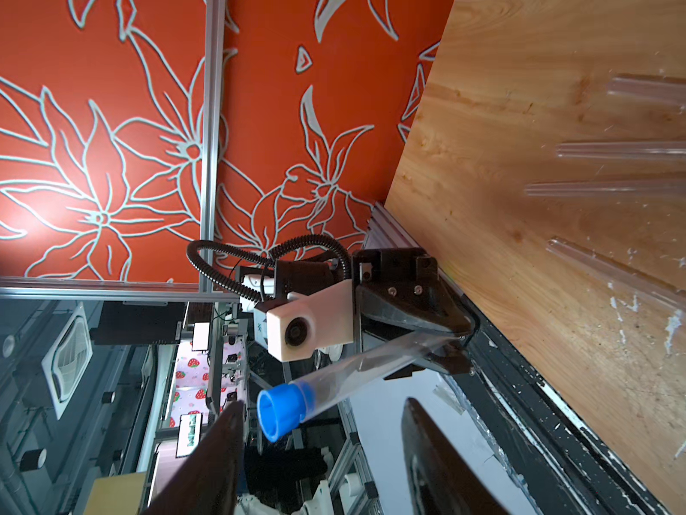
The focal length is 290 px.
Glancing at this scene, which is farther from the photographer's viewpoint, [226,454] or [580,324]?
[580,324]

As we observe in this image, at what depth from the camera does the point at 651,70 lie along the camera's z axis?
29.5 centimetres

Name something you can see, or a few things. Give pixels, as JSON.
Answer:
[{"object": "blue stopper", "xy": [280, 410]}]

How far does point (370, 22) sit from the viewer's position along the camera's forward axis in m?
0.569

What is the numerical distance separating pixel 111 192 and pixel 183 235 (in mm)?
158

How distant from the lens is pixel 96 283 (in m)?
0.648

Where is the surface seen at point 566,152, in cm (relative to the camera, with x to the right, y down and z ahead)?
(26.4, -11.7, 35.9)

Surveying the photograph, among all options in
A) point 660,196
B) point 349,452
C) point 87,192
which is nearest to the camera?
point 660,196

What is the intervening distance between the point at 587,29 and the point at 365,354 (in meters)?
0.444

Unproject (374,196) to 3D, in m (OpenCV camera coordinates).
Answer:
(0.080, -0.151, 0.767)

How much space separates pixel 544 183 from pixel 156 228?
2.378ft

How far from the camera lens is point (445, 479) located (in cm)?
6.9

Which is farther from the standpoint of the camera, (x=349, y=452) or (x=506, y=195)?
(x=349, y=452)

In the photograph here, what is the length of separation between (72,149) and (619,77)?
2.701 ft

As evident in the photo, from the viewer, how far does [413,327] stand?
0.176m

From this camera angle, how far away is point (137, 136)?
53.1 centimetres

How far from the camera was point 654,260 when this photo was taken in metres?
0.286

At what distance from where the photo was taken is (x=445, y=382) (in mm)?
511
